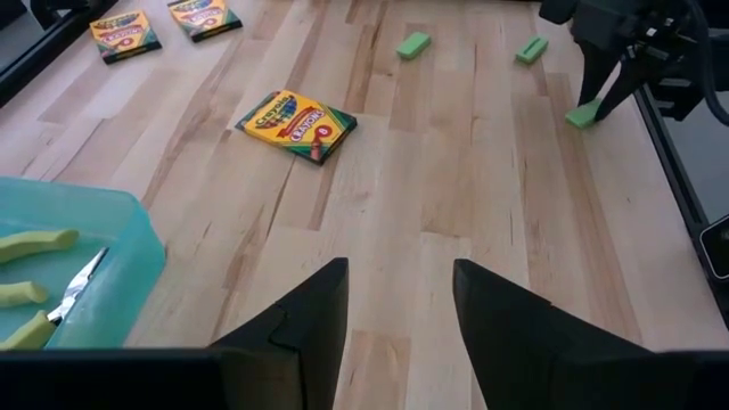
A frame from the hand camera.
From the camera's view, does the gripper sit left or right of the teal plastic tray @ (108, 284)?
Right.

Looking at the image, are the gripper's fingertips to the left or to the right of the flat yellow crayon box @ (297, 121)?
Right.

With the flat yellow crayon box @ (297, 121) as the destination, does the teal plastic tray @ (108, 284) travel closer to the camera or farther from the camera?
Farther.

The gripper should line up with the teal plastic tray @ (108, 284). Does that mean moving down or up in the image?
Down.

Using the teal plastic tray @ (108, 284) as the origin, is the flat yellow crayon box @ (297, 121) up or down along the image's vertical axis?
Up.

